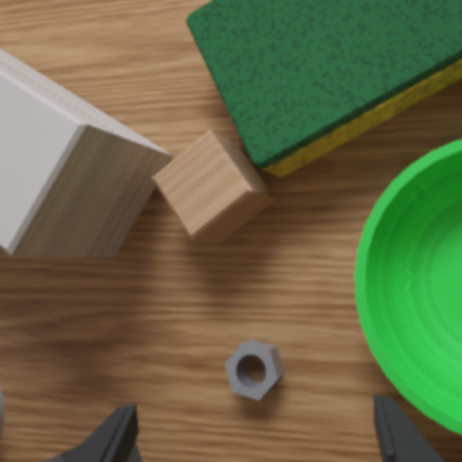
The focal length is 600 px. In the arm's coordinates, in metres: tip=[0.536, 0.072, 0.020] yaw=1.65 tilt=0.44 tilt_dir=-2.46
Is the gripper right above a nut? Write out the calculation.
Nut: at (241, 374)
Spot straight below the gripper: (300, 381)
Offset right in the picture ≈ -0.019 m
Offset up in the picture ≈ 0.003 m
Picture right, in the arm's axes = (cos(yaw), sin(yaw)) = (cos(1.65), sin(1.65)) = (-0.079, 0.997)
Picture up, in the arm's axes = (-sin(yaw), cos(yaw)) = (-0.997, -0.079)
Move = offset right · picture right + offset up · picture up = -0.019 · (-0.079, 0.997) + 0.003 · (-0.997, -0.079) = (-0.001, -0.019) m
New position = tip + move = (0.536, 0.072) + (-0.001, -0.019) = (0.535, 0.053) m
Length of the move = √((-0.001)² + (-0.019)²) = 0.019 m
Lined up (within 0.02 m)? 0.019 < 0.02, so yes
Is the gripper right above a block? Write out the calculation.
Block: at (0, 137)
Spot straight below the gripper: (300, 381)
Offset right in the picture ≈ -0.073 m
Offset up in the picture ≈ 0.078 m
Picture right, in the arm's axes = (cos(yaw), sin(yaw)) = (cos(1.65), sin(1.65)) = (-0.079, 0.997)
Picture up, in the arm's axes = (-sin(yaw), cos(yaw)) = (-0.997, -0.079)
Move = offset right · picture right + offset up · picture up = -0.073 · (-0.079, 0.997) + 0.078 · (-0.997, -0.079) = (-0.072, -0.079) m
New position = tip + move = (0.536, 0.072) + (-0.072, -0.079) = (0.464, -0.007) m
Length of the move = √((-0.072)² + (-0.079)²) = 0.107 m
Lined up (within 0.02 m)? 0.107 ≥ 0.02, so no
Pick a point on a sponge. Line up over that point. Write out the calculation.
Sponge: at (354, 25)
Spot straight below the gripper: (300, 381)
Offset right in the picture ≈ 0.029 m
Offset up in the picture ≈ 0.109 m
Picture right, in the arm's axes = (cos(yaw), sin(yaw)) = (cos(1.65), sin(1.65)) = (-0.079, 0.997)
Picture up, in the arm's axes = (-sin(yaw), cos(yaw)) = (-0.997, -0.079)
Move = offset right · picture right + offset up · picture up = 0.029 · (-0.079, 0.997) + 0.109 · (-0.997, -0.079) = (-0.111, 0.020) m
New position = tip + move = (0.536, 0.072) + (-0.111, 0.020) = (0.425, 0.092) m
Length of the move = √((-0.111)² + 0.020²) = 0.113 m
Lined up before the move (within 0.02 m)? 0.113 ≥ 0.02, so no
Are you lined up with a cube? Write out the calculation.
Cube: at (212, 189)
Spot straight below the gripper: (300, 381)
Offset right in the picture ≈ -0.019 m
Offset up in the picture ≈ 0.062 m
Picture right, in the arm's axes = (cos(yaw), sin(yaw)) = (cos(1.65), sin(1.65)) = (-0.079, 0.997)
Picture up, in the arm's axes = (-sin(yaw), cos(yaw)) = (-0.997, -0.079)
Move = offset right · picture right + offset up · picture up = -0.019 · (-0.079, 0.997) + 0.062 · (-0.997, -0.079) = (-0.060, -0.024) m
New position = tip + move = (0.536, 0.072) + (-0.060, -0.024) = (0.476, 0.048) m
Length of the move = √((-0.060)² + (-0.024)²) = 0.065 m
Lined up (within 0.02 m)? 0.065 ≥ 0.02, so no
